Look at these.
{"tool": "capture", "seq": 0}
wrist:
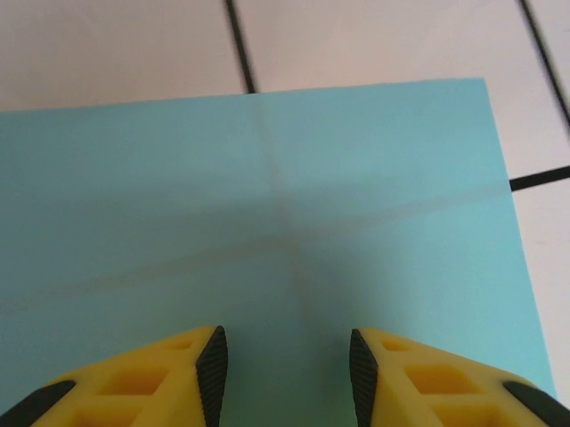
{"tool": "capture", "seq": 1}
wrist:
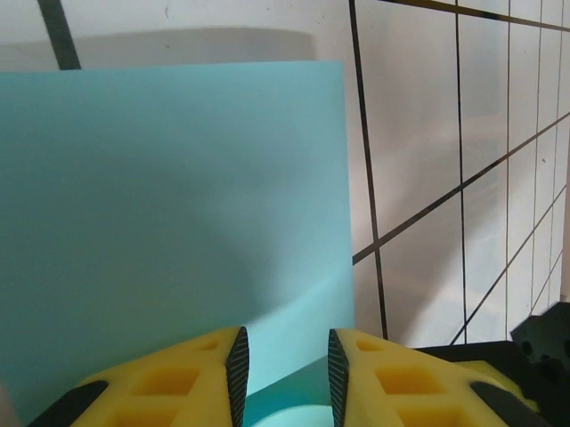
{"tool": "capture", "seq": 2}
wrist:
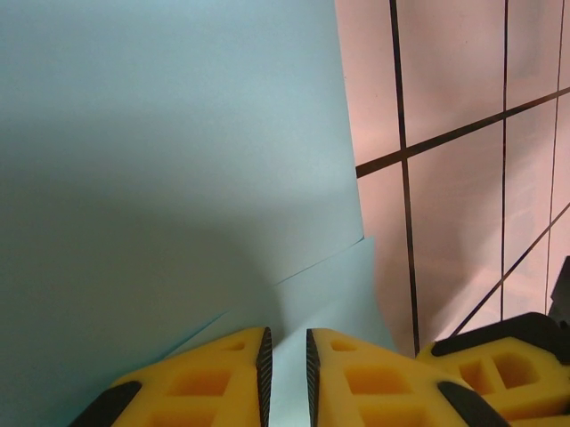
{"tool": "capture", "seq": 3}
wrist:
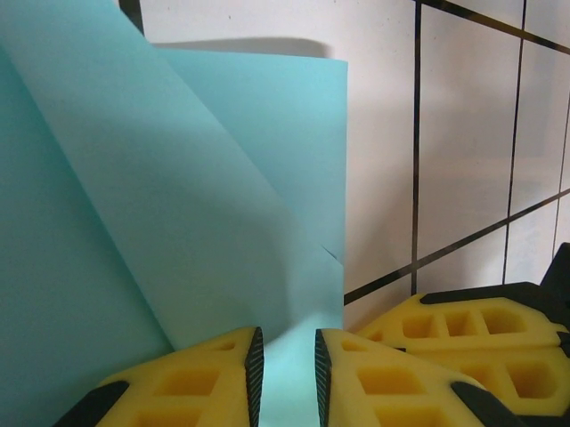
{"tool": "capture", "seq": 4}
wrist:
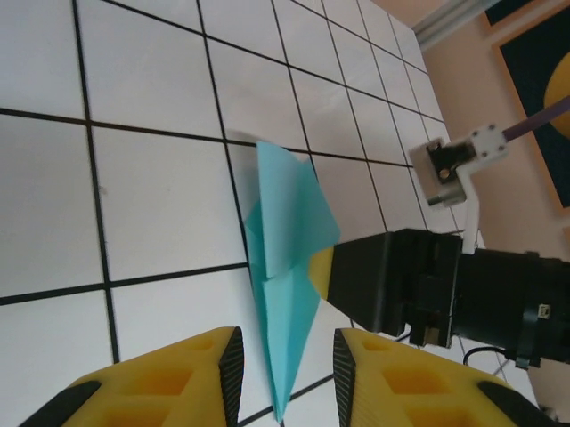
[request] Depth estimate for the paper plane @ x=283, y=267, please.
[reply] About 28.0 centimetres.
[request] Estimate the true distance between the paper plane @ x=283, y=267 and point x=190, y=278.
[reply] Roughly 7.9 centimetres in a straight line.
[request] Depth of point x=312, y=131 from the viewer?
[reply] Roughly 36.3 centimetres.
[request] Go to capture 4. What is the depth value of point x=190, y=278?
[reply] Point x=190, y=278 sits about 22.9 centimetres away.
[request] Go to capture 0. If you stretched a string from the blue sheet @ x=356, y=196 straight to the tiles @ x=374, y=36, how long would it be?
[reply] I'd say 5.4 centimetres.
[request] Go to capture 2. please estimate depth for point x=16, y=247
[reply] I'd estimate 5.8 centimetres.
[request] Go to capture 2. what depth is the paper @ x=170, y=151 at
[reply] 7.3 centimetres, roughly.
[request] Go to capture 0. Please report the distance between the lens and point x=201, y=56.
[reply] About 10.8 centimetres.
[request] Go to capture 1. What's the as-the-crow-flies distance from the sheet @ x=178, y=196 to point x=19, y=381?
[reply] Close to 4.8 centimetres.
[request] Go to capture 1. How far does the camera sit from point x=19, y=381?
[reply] Maybe 6.7 centimetres.
